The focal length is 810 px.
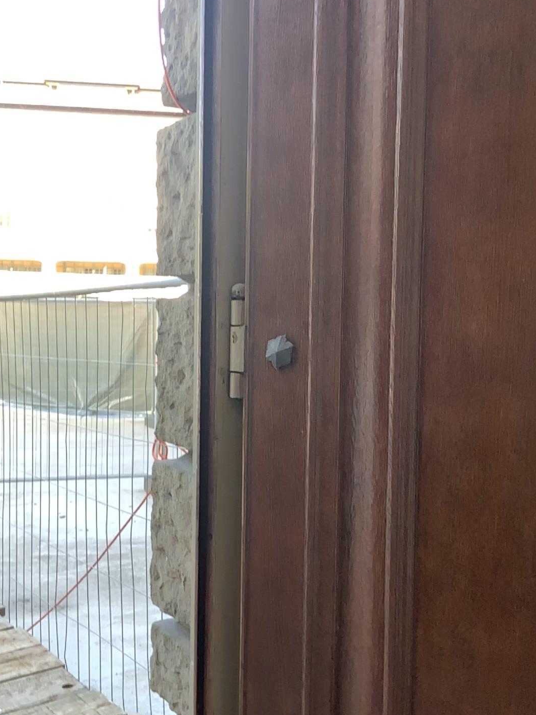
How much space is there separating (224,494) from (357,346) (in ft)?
1.42

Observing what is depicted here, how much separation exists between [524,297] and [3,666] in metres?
3.08

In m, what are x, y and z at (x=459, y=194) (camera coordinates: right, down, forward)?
(0.33, -0.28, 1.38)

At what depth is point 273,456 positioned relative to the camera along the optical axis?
1.57 m

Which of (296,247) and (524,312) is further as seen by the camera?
(296,247)

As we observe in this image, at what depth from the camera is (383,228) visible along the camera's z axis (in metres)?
1.43

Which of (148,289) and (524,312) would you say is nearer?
(524,312)

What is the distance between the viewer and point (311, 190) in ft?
4.94

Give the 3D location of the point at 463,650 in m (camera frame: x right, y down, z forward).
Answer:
(0.34, 0.50, 1.40)

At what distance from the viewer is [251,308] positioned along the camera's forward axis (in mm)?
1590

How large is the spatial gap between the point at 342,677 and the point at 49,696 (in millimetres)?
2208

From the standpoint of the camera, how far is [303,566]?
1.54m

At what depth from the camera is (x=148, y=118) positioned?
2459mm

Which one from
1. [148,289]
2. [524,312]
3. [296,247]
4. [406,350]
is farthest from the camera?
[148,289]

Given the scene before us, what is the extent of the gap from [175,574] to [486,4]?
68.9 inches

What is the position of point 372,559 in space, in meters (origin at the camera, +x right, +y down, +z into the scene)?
(0.19, 0.36, 1.44)

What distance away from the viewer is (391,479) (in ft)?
4.72

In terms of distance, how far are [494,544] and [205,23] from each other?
3.77 feet

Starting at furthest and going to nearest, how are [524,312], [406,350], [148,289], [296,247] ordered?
[148,289]
[296,247]
[406,350]
[524,312]

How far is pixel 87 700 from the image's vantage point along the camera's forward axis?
10.8 ft

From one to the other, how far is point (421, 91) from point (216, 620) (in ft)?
3.63

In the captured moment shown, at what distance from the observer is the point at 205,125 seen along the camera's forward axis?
1669mm

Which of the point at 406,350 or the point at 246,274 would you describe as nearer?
the point at 406,350
